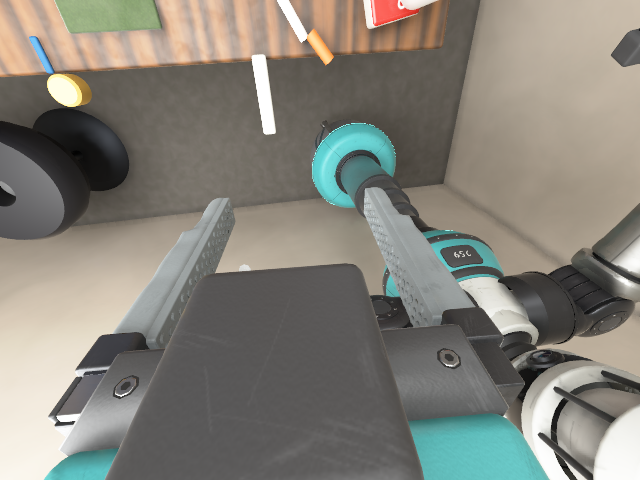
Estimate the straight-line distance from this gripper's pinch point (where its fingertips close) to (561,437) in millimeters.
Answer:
332

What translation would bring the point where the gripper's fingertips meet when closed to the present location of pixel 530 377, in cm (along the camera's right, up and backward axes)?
(25.0, -17.6, -13.8)

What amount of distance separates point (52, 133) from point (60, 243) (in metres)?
0.506

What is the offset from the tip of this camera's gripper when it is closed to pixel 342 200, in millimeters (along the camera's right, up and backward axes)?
(110, 150, -1004)

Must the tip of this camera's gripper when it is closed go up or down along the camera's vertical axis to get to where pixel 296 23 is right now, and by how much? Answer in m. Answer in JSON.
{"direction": "up", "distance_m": 0.412}

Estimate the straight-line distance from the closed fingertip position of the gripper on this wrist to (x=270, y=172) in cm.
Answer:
136.0

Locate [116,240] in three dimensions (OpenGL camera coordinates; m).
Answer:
(-0.980, -0.002, -1.302)

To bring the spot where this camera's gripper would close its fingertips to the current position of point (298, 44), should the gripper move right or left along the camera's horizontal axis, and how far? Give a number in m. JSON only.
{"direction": "left", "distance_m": 0.033}

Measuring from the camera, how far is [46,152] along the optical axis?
869 mm

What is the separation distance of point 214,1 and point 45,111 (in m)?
1.185

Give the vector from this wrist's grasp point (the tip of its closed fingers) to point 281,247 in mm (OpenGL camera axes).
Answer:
(-154, -54, -1005)

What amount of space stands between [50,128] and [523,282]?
5.773 feet

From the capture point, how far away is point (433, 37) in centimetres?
60.6

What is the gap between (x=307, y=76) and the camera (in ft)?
4.089

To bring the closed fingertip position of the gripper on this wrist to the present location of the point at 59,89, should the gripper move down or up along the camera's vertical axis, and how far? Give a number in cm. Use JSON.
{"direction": "up", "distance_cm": 26.9}

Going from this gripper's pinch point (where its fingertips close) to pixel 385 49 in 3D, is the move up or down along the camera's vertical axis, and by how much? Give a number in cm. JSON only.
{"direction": "up", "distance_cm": 40.5}

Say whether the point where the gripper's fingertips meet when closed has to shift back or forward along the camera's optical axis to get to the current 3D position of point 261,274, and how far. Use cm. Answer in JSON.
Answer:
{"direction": "back", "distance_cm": 11.7}

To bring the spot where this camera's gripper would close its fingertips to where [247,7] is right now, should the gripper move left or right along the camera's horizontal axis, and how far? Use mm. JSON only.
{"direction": "left", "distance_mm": 130}

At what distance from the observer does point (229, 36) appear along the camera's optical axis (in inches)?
21.72

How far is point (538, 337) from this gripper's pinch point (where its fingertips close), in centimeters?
44.9
